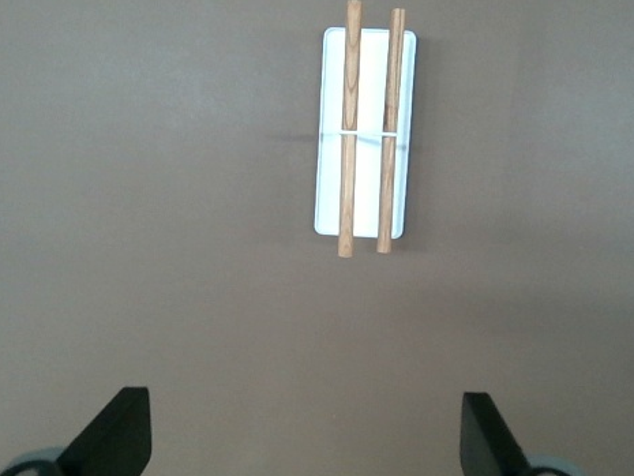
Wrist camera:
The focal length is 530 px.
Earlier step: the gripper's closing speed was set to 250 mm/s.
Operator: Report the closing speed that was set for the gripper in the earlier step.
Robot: 250 mm/s
Operator: How far from the camera would you say point 441,131 is, in centimetres? No need to be exact.
Robot: 61
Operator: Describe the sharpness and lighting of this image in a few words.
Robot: Slightly soft, with dim, uneven lighting
Operator: Estimate the distance from the camera to point 109,203. I need it in centimetres. No need to be exact.
Robot: 66
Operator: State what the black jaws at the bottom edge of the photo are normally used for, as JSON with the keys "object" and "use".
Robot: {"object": "gripper jaws", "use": "grasping and holding objects"}
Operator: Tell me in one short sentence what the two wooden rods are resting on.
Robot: The two wooden rods are on a white rectangular object with rounded corners.
Operator: How far is it from point 441,131 over to the point at pixel 368,162, in centimetres? No need to be exact.
Robot: 10
Operator: Find the depth of the point at pixel 368,162. I need it in centimetres. No need to be exact.
Robot: 58
